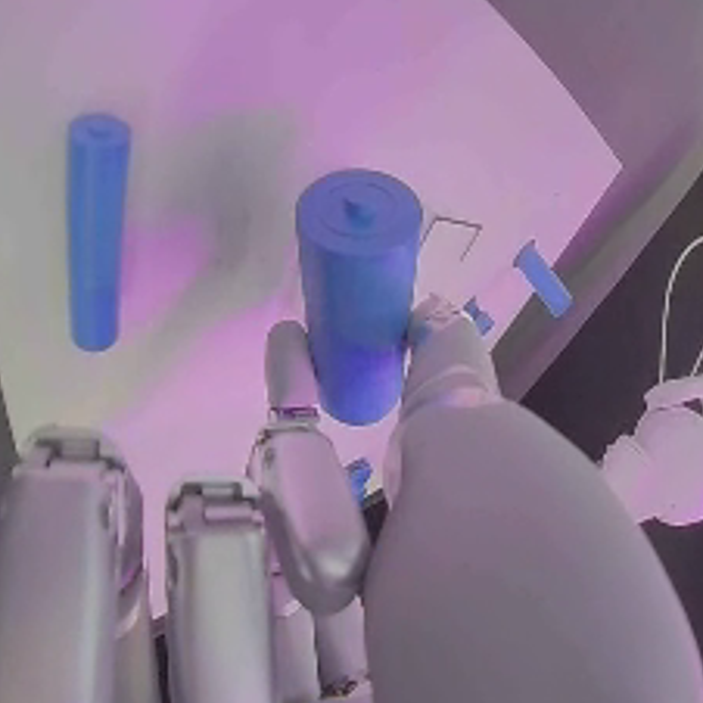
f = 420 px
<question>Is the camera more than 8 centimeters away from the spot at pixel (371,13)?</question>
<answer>yes</answer>
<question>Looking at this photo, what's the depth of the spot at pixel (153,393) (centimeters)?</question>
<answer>15</answer>
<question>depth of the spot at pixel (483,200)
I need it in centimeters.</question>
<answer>21</answer>
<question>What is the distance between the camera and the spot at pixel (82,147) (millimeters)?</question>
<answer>78</answer>
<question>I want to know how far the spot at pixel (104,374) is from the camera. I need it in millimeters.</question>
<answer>132</answer>
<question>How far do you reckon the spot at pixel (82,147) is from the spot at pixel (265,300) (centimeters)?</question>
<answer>9</answer>
